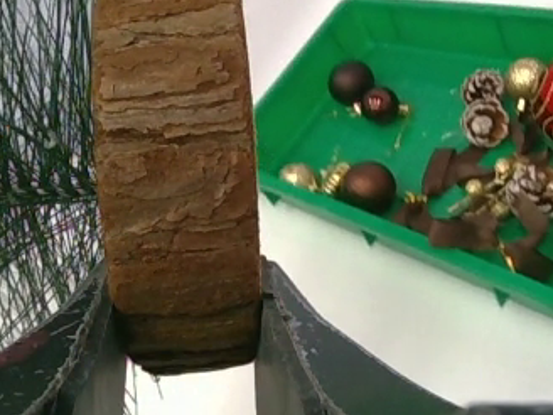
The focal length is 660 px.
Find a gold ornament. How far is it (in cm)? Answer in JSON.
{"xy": [297, 174], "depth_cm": 64.2}
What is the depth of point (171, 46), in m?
0.11
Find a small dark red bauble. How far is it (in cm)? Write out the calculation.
Location: (353, 78)
Edge pixels: (333, 97), (367, 64)
Span in the image = sqrt((367 - 333)**2 + (97 - 64)**2) = 47 px
Physical span ~ 4.7 cm
Depth = focal length * physical span / span in the image = 660 * 4.7 / 47 = 66.0 cm
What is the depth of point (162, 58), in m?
0.11
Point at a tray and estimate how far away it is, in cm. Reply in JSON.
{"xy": [420, 48], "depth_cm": 68.7}
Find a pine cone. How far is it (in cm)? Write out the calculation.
Location: (484, 120)
Edge pixels: (461, 123), (508, 123)
Span in the image = 508 - 461 = 47 px
Physical span ~ 3.8 cm
Depth = focal length * physical span / span in the image = 660 * 3.8 / 47 = 53.4 cm
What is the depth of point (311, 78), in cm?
71.2
